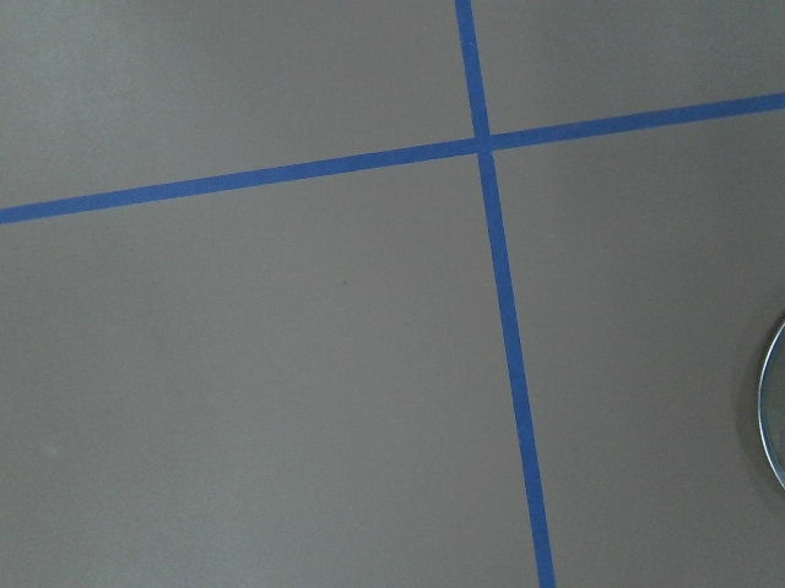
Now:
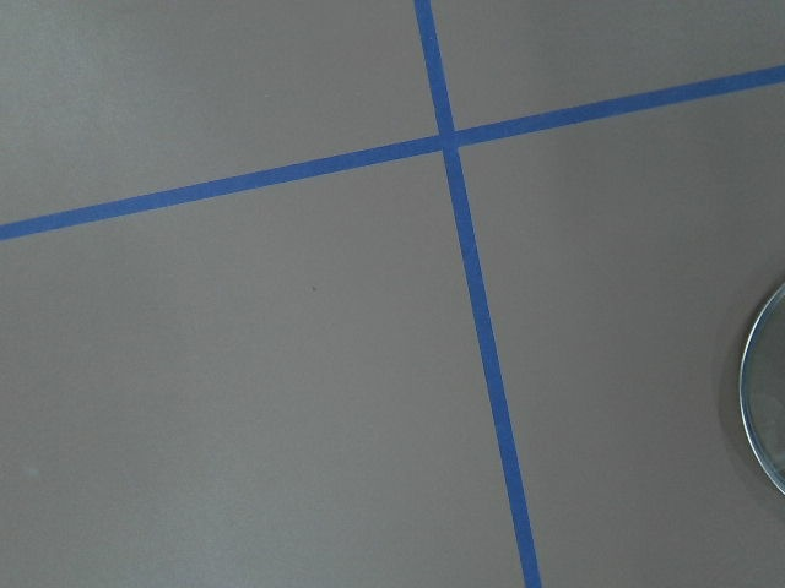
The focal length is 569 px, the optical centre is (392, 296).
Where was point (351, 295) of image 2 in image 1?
[380, 291]
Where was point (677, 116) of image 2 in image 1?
[707, 132]
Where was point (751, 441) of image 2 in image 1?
[768, 454]
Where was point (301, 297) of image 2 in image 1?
[331, 289]
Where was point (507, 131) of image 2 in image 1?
[541, 137]
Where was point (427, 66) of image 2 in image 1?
[466, 70]
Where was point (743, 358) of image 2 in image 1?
[763, 370]
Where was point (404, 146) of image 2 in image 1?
[440, 147]
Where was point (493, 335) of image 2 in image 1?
[519, 336]
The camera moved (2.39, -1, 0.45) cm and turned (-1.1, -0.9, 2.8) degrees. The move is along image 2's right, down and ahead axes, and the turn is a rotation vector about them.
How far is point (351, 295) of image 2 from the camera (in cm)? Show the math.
Match in image 1: (380, 291)
Lens distortion: small
Corrected for the turn = (380, 291) rotated by (1.1, 0.9, -2.8) degrees = (388, 280)
Disparity in x = 388 - 351 = 37 px
Pixels from centre = 388 - 392 = -4 px
Depth = (focal length * move right - pixels from centre * move ahead) / disparity = (569 * 2.39 - (-4) * 0.45) / 37 = (1359.91 - (-1.8)) / 37 = 1361.71 / 37 = 36.8 cm
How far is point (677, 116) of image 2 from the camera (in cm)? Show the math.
Match in image 1: (707, 132)
Lens distortion: small
Corrected for the turn = (707, 132) rotated by (1.1, 0.9, -2.8) degrees = (712, 103)
Disparity in x = 712 - 677 = 35 px
Pixels from centre = 712 - 392 = 320 px
Depth = (focal length * move right - pixels from centre * move ahead) / disparity = (569 * 2.39 - 320 * 0.45) / 35 = (1359.91 - 144) / 35 = 1215.91 / 35 = 34.7 cm
